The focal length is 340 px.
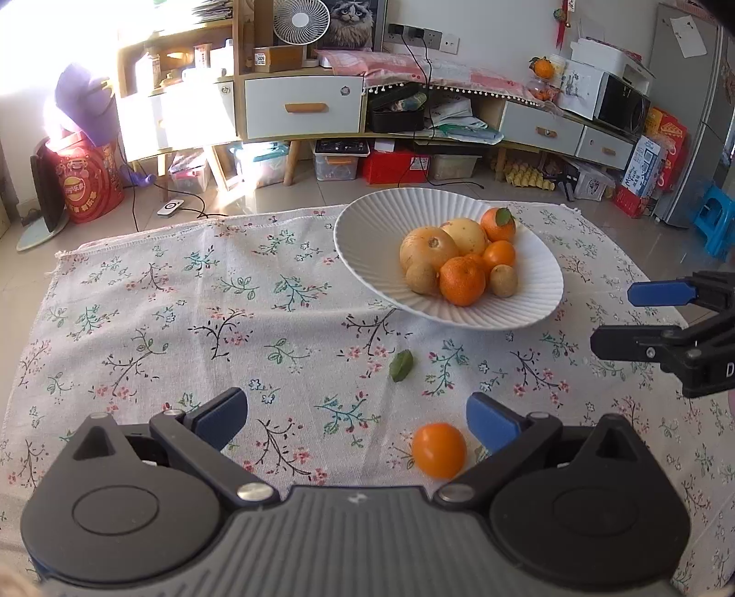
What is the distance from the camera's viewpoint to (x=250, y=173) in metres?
1.063

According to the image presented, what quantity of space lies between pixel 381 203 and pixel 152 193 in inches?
42.00

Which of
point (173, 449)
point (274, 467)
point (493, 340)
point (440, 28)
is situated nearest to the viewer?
point (173, 449)

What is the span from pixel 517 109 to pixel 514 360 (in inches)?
47.43

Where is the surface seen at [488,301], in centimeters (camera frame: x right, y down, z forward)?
(10.9, -1.0, 27.0)

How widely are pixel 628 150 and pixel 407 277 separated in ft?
6.155

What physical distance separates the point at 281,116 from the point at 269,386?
94.9 centimetres

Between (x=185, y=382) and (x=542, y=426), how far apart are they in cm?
22.3

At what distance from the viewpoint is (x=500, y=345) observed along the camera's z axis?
0.263 metres

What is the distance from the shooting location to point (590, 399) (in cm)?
22.8

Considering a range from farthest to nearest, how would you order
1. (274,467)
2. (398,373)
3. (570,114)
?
(570,114), (398,373), (274,467)

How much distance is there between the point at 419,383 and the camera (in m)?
0.241

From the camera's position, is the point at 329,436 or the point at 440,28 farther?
the point at 440,28

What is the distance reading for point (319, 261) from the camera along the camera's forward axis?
32.8 cm

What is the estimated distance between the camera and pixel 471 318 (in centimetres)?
23.6

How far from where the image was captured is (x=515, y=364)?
0.820 feet

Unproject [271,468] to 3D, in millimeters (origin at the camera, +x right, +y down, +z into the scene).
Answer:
(-52, 93, 188)

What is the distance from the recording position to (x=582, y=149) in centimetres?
118.4

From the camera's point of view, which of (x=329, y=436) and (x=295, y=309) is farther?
(x=295, y=309)

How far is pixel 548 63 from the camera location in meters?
1.026

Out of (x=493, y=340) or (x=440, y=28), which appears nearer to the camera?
(x=493, y=340)

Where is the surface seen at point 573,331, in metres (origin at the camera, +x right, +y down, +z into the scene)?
(0.208, 0.016, 0.281)

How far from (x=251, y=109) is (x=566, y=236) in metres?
0.907
